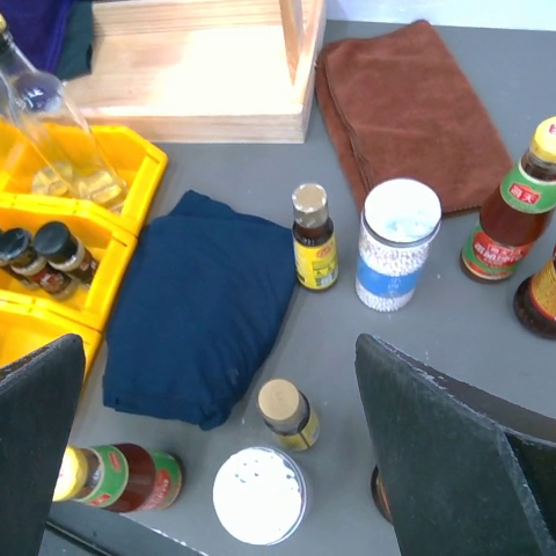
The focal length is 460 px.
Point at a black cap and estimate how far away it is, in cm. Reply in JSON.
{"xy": [57, 243], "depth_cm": 45.6}
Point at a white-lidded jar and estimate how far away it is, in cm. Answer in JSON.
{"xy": [401, 214], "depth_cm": 34.3}
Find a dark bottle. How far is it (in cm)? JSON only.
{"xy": [316, 261], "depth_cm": 42.5}
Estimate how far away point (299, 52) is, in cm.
56.6
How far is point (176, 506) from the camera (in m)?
0.431
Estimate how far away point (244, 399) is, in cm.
46.0
